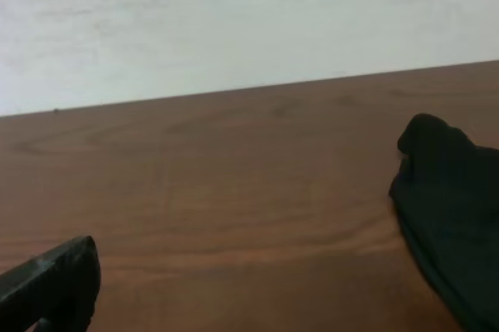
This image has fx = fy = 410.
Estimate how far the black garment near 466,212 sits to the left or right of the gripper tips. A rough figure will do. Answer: Right: 12 cm.
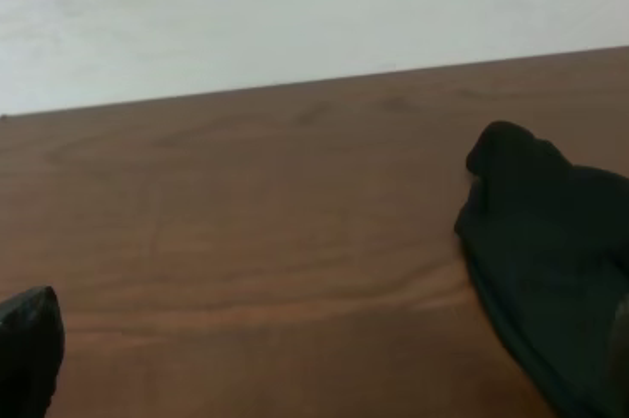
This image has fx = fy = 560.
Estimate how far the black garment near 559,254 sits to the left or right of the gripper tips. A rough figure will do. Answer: Right: 12 cm.
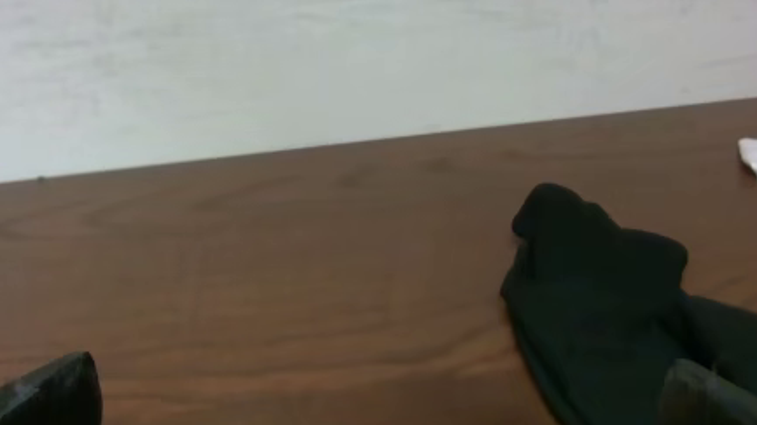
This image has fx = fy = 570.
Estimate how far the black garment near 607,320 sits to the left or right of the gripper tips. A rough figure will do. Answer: Right: 12 cm.
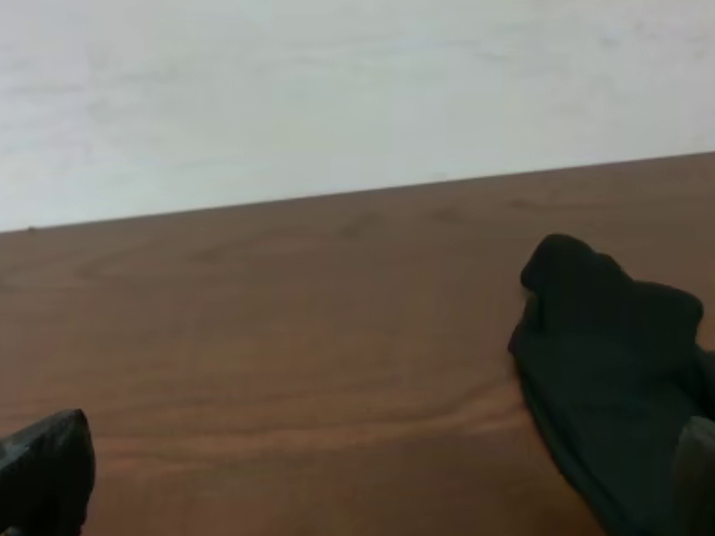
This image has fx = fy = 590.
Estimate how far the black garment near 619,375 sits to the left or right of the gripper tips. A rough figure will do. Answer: Right: 12 cm.
